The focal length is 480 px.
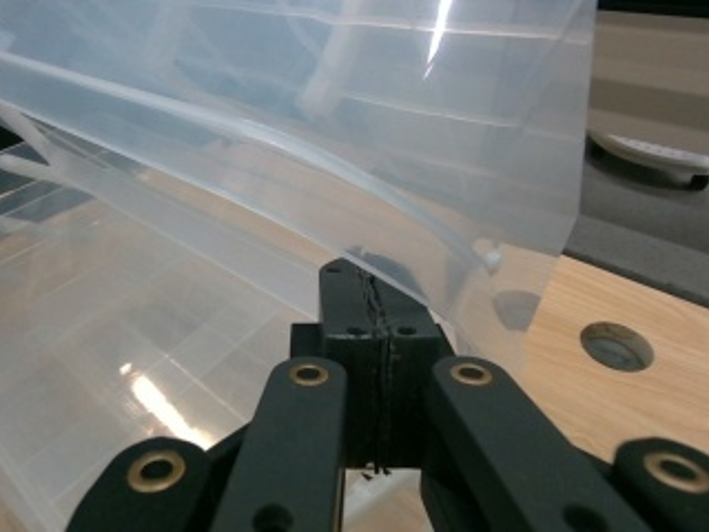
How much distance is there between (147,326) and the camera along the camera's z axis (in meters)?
0.372

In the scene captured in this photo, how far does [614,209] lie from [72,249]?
160.2 cm

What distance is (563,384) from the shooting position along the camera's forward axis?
0.352 meters

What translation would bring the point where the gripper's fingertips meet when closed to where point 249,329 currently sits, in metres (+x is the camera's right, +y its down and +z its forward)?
(-0.082, 0.043, 0.256)

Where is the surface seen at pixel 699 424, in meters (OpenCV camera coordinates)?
(0.222, 0.102, 0.327)

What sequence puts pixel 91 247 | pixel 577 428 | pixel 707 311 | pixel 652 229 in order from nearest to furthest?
pixel 577 428, pixel 707 311, pixel 91 247, pixel 652 229

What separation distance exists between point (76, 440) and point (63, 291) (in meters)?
0.158

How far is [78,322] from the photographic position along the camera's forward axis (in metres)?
0.379

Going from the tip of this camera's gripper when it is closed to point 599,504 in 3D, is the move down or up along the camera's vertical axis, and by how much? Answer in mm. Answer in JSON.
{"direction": "down", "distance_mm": 17}

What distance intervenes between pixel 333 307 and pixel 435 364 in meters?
0.024

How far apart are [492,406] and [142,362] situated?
0.337 meters

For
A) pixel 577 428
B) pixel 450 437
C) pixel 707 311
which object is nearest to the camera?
pixel 450 437

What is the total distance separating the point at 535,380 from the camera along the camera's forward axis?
0.355 m

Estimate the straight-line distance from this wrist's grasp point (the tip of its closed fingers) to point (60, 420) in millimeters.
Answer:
299

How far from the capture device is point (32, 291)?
16.10 inches

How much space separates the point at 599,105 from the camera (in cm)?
127.9

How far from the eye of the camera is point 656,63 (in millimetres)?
1158

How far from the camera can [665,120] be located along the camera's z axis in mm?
1203

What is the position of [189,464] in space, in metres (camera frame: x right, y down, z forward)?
(-0.019, 0.023, 0.055)

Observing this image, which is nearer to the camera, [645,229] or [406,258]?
[406,258]

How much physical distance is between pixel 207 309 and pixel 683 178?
6.087 feet

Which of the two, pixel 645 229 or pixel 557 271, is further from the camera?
pixel 645 229

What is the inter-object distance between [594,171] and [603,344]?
5.234 ft

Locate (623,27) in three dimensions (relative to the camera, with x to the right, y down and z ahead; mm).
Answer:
(625, -556, 1165)

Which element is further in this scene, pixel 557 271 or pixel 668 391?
pixel 557 271

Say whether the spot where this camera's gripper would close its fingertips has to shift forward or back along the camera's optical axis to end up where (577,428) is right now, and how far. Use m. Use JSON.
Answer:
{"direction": "forward", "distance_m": 0.212}

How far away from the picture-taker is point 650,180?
1.719 metres
